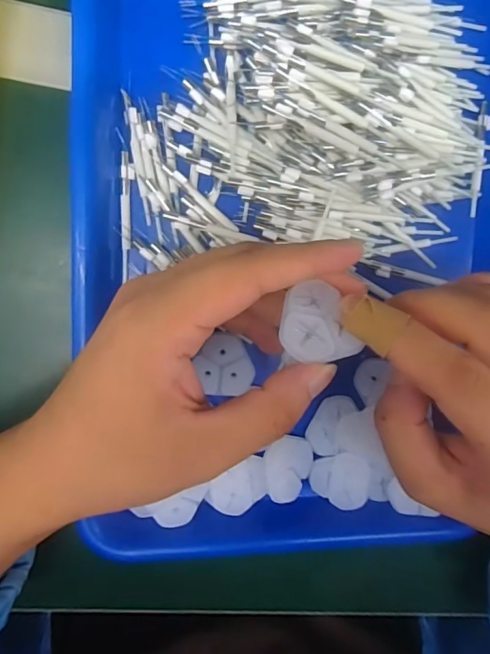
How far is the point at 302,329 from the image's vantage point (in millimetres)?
184

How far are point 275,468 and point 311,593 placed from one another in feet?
0.385

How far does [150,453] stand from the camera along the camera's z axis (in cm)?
17.3

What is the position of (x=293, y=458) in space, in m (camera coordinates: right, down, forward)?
(0.029, 0.074, 0.264)

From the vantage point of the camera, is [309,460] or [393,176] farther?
[309,460]

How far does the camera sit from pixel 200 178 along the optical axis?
248 mm

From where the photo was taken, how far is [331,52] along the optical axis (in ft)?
0.705

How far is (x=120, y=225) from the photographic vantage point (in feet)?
0.808

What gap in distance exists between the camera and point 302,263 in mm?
171

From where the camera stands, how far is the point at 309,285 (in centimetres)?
19.2

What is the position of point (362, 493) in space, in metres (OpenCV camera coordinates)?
(0.072, 0.100, 0.277)

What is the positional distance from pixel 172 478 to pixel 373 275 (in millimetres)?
163

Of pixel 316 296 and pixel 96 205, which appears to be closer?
pixel 316 296

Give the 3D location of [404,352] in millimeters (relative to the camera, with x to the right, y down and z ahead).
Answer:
(58, 9, 159)

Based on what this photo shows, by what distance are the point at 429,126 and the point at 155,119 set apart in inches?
5.81

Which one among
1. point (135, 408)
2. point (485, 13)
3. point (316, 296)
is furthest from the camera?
point (485, 13)

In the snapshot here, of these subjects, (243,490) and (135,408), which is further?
(243,490)

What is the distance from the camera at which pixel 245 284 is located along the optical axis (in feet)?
0.543

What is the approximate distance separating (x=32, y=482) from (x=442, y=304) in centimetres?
17.5

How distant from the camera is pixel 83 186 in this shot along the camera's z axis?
0.729 ft

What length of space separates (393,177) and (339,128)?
0.134ft

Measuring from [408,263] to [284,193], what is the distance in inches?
3.45

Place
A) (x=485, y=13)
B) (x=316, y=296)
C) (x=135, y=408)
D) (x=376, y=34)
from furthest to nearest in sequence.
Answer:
1. (x=485, y=13)
2. (x=376, y=34)
3. (x=316, y=296)
4. (x=135, y=408)
